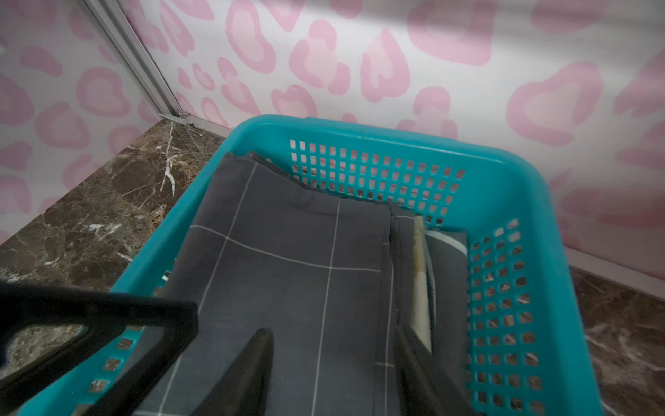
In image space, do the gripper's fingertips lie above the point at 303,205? no
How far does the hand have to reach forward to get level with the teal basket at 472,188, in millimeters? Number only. 131
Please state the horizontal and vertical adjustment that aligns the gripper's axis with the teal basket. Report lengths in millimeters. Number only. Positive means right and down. [125, -11]
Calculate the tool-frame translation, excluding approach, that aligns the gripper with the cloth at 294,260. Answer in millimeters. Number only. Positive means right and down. [-29, 30]
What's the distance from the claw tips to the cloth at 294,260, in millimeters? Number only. 95
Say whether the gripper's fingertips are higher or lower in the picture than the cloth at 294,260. lower
